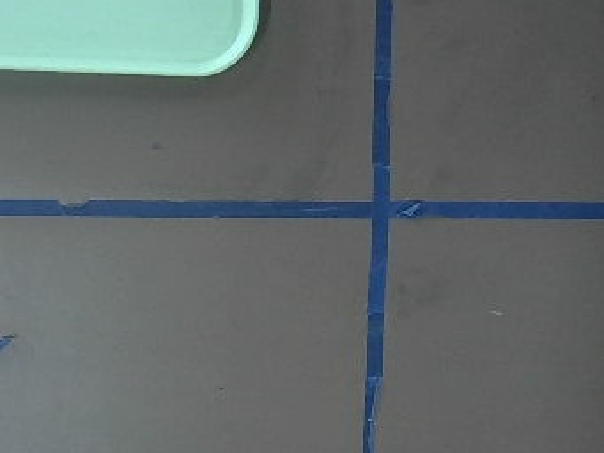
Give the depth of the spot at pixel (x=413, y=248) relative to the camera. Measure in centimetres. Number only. 49.9
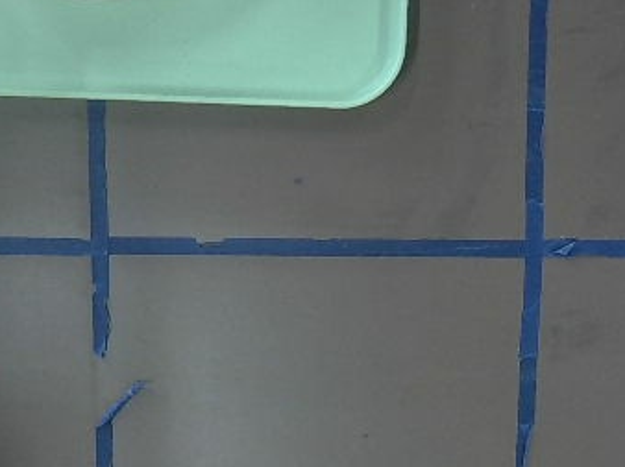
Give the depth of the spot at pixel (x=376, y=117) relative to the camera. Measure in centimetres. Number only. 48.1
